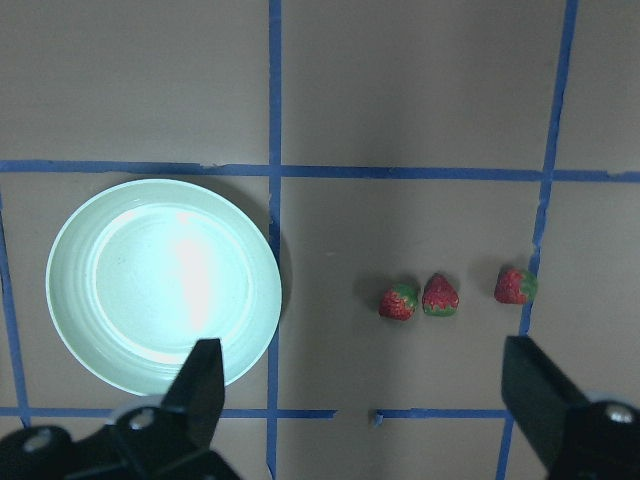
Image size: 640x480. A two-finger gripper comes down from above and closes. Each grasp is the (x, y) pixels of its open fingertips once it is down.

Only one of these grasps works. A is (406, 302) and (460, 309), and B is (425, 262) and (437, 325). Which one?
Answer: B

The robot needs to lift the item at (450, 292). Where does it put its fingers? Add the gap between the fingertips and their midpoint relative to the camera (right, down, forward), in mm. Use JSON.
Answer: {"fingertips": [[418, 329], [459, 260]], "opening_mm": 75, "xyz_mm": [102, 52, 428]}

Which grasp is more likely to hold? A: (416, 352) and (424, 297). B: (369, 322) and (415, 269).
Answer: B

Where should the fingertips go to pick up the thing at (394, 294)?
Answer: [[395, 325], [398, 267]]

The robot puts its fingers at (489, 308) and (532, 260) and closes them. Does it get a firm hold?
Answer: Yes

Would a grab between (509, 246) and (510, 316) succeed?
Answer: Yes

